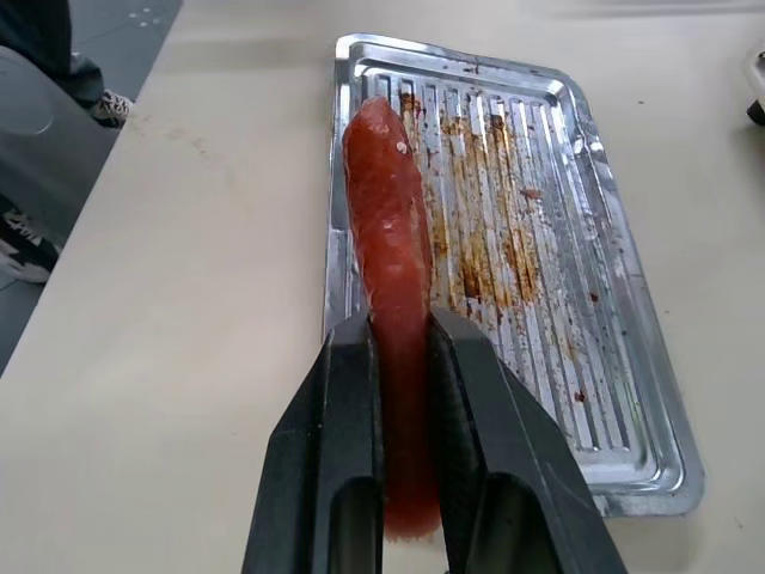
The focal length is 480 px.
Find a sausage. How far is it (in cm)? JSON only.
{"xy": [393, 288], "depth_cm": 8.8}
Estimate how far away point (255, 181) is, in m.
0.209
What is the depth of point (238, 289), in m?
0.184
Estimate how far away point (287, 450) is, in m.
0.062
